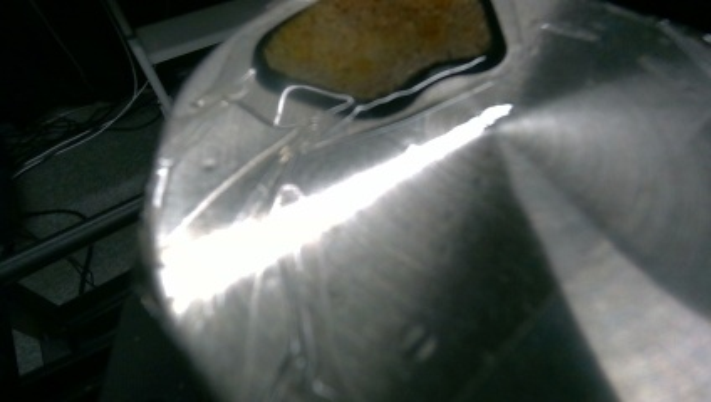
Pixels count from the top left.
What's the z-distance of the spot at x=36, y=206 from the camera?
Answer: Approx. 1469 millimetres.
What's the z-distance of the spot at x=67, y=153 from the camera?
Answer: Approx. 1669 millimetres.
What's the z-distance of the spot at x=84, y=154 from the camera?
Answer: Approx. 1664 millimetres.
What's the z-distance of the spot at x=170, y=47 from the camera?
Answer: Approx. 1613 millimetres.
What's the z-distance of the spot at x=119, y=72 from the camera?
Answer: Approx. 1814 millimetres.
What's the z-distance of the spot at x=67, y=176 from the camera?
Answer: Approx. 1579 millimetres.
